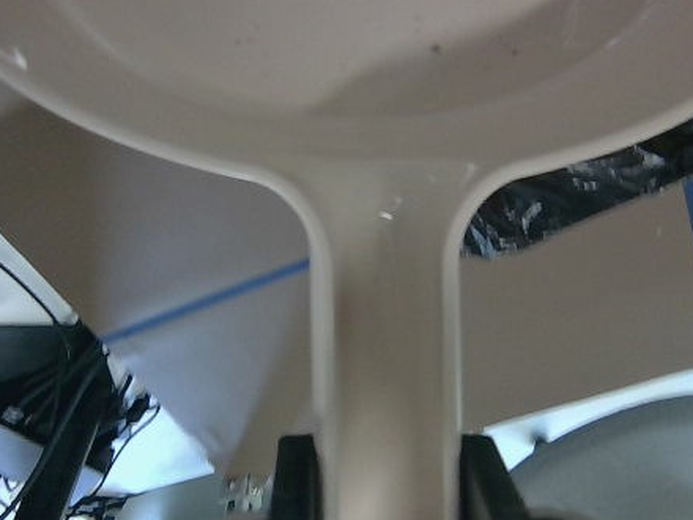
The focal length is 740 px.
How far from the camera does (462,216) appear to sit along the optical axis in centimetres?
15.4

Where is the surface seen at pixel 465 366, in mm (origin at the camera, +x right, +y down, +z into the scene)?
(102, 91, 631)

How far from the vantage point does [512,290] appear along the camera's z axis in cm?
58.2

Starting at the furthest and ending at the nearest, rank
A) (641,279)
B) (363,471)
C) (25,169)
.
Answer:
(641,279), (25,169), (363,471)

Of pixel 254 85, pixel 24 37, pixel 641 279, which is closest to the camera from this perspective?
pixel 24 37

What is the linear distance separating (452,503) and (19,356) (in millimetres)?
682

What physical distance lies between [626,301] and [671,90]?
1.493 feet

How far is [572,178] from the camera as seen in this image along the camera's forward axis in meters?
0.403

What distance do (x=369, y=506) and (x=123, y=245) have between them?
0.453 metres

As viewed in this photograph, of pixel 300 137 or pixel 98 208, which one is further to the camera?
pixel 98 208

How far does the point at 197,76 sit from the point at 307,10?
1.34 inches

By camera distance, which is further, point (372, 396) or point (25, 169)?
point (25, 169)

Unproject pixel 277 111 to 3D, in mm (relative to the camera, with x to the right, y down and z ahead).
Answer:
(-18, -40, 198)

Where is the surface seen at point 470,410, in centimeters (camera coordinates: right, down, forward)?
(11.2, 13.6, 66.4)

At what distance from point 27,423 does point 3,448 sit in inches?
1.48

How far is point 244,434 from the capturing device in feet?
2.250

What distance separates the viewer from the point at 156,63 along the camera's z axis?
0.638 ft

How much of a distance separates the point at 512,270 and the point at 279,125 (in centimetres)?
40.6

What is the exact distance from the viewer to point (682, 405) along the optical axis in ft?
4.013

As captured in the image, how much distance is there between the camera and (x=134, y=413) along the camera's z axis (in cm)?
75.3

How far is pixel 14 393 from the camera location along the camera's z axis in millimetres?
721

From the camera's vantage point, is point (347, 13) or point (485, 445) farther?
point (347, 13)

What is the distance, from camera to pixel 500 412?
66.5 cm
